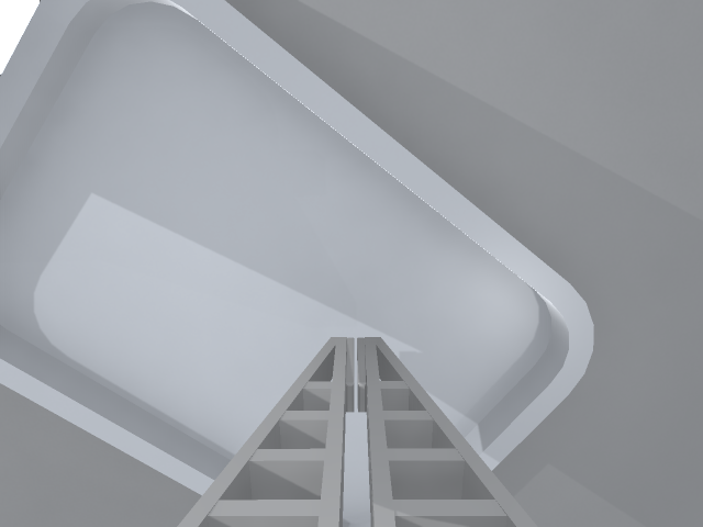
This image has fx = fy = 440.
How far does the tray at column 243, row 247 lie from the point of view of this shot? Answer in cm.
12 cm

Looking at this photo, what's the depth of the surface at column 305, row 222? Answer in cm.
12 cm

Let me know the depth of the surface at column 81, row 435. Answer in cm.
14 cm

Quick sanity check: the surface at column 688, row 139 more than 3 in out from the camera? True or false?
true

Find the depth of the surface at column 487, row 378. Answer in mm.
136 mm

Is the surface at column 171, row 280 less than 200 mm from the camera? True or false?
true

